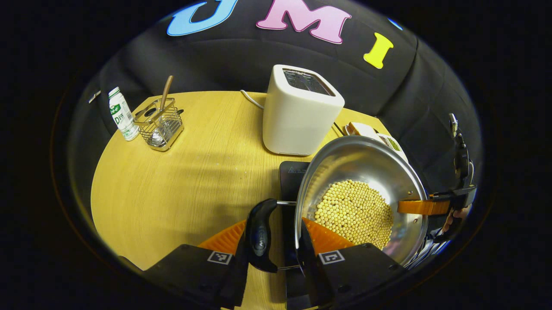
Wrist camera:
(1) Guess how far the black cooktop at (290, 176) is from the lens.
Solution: 21.6 centimeters from the camera.
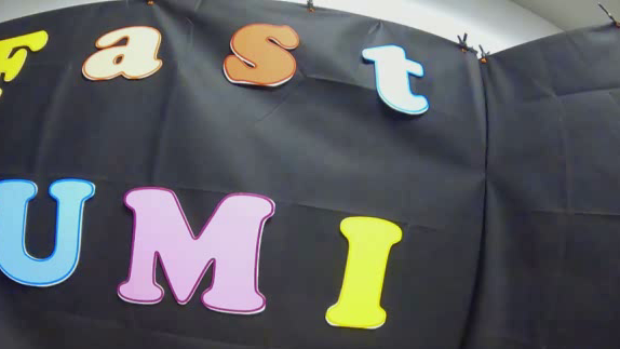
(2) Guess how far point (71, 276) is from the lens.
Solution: 72.0 centimeters from the camera.
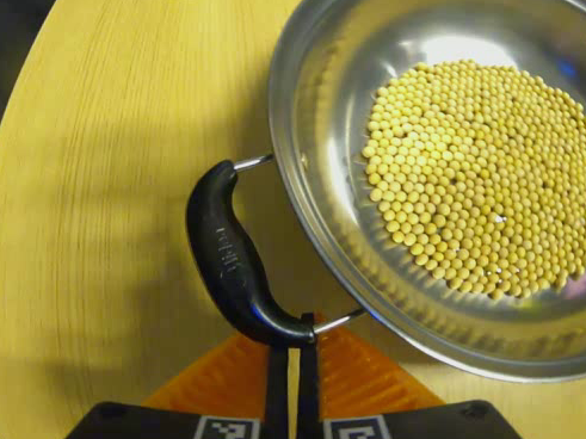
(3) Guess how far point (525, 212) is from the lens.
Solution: 19.5 centimeters from the camera.
